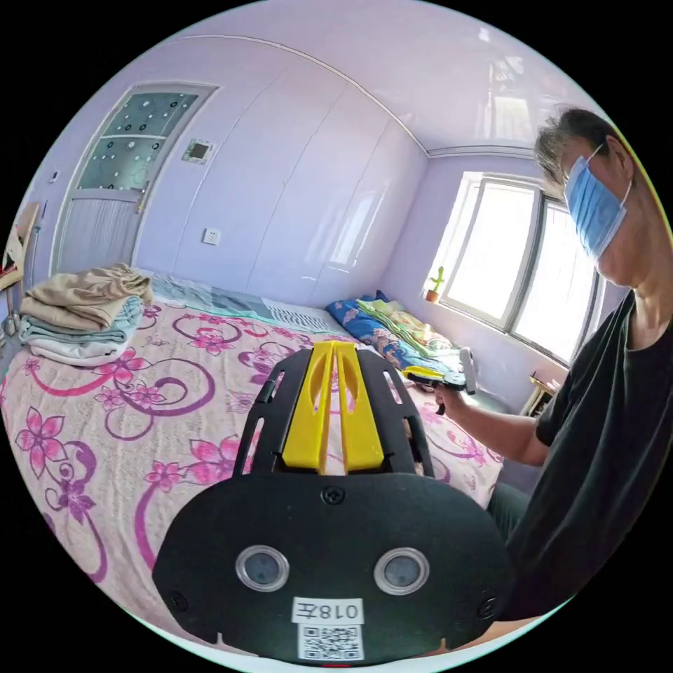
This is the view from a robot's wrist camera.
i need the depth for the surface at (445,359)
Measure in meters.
1.47 meters

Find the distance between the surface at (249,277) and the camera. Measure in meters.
1.80 meters

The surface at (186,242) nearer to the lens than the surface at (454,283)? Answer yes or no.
yes

